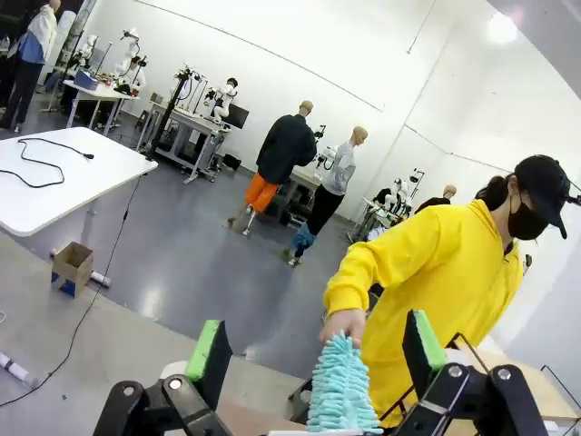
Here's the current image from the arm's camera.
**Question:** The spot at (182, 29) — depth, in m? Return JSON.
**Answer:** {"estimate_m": 5.26}

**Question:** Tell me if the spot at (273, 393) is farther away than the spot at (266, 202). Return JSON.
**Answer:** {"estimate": false}

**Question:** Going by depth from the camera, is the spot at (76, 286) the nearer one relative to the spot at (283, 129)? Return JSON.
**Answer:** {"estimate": true}

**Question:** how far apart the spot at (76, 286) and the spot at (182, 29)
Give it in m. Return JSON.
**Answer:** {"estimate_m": 5.51}

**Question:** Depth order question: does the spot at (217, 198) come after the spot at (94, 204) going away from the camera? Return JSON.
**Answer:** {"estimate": true}

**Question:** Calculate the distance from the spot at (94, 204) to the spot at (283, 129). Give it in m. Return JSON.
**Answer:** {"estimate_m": 2.13}

